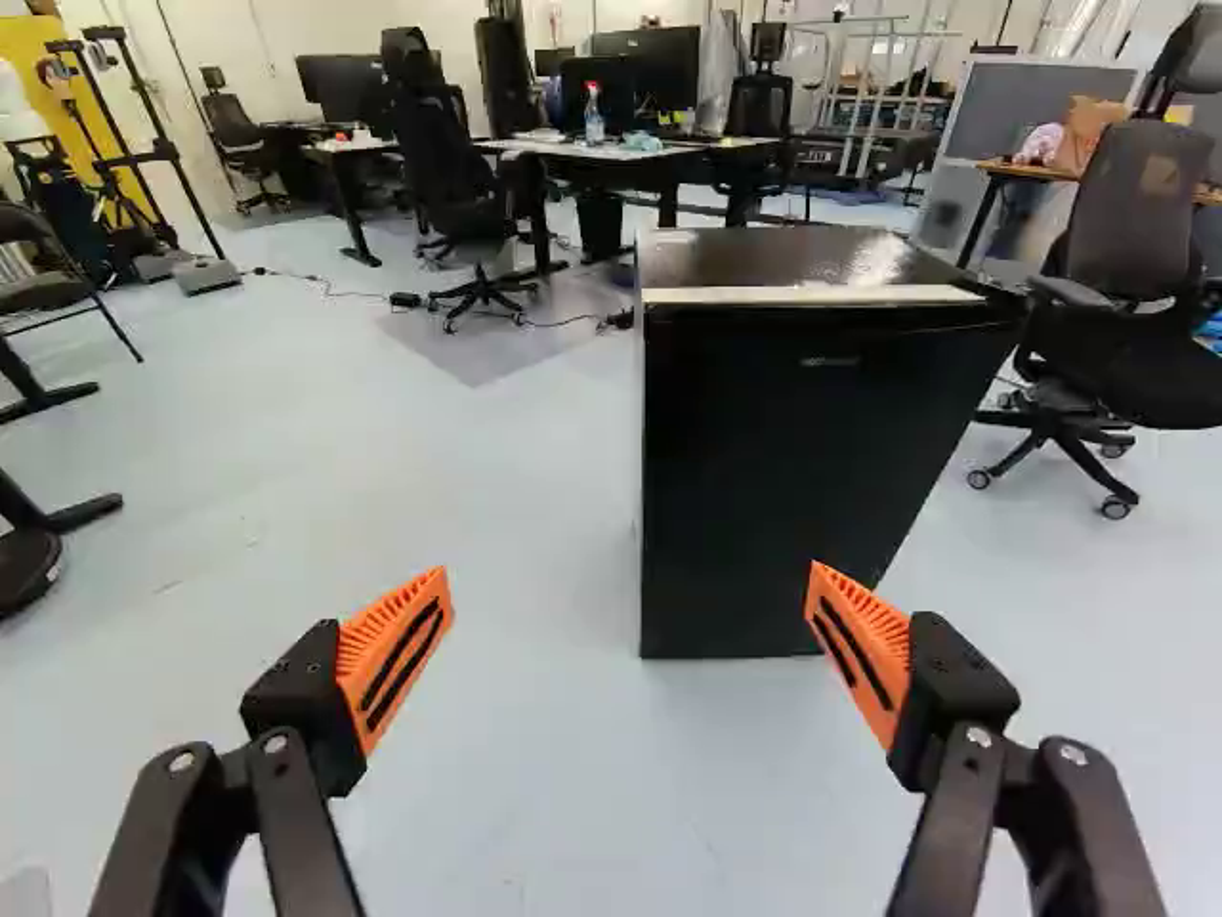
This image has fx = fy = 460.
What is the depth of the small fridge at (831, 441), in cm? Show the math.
Actual span ≈ 45.9 cm
Edges: (643, 442), (960, 441)
Span in the image = √((960 − 643)² + (442 − 441)²) = 317 px
Depth = focal length × actual span ÷ span in the image = 460 × 45.9 ÷ 317 = 66.6 cm
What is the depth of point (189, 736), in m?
0.904
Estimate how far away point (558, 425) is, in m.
1.744
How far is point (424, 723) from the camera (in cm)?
92.5
